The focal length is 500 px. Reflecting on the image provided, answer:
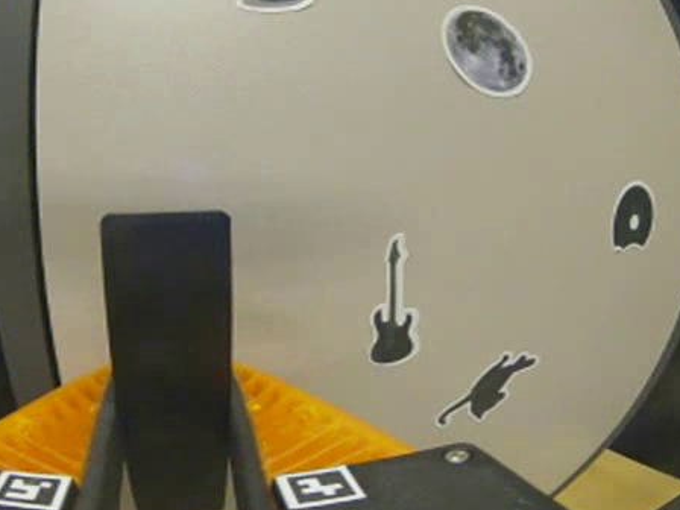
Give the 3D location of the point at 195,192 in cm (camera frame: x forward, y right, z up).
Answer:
(14.5, -4.5, 2.2)

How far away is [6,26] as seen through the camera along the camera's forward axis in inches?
4.47

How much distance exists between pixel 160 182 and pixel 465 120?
0.119 metres

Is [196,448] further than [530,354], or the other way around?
[530,354]

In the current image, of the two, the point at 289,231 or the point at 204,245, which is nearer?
the point at 204,245

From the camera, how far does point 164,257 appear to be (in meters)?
0.111

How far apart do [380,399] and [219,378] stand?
0.087 meters

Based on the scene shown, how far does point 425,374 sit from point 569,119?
0.466ft

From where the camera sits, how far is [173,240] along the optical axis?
4.38 inches

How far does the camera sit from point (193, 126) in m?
0.142

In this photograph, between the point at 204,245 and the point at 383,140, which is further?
the point at 383,140

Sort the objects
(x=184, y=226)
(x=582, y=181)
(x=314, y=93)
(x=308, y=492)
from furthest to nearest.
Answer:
1. (x=582, y=181)
2. (x=314, y=93)
3. (x=184, y=226)
4. (x=308, y=492)

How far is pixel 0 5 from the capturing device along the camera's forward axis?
111 millimetres

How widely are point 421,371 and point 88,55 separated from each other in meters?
0.183

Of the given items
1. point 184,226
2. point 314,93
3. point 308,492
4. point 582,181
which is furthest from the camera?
point 582,181

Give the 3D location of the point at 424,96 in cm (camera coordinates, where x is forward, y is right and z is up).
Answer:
(17.3, 3.5, 6.4)

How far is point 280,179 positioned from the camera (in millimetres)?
155

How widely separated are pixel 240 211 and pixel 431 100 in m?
0.087

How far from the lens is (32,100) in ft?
0.396

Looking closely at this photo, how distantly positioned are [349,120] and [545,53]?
0.380 ft

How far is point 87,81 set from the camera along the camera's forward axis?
127mm

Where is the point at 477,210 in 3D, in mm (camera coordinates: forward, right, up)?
(188, 56, 18)

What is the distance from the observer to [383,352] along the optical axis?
18.5 cm
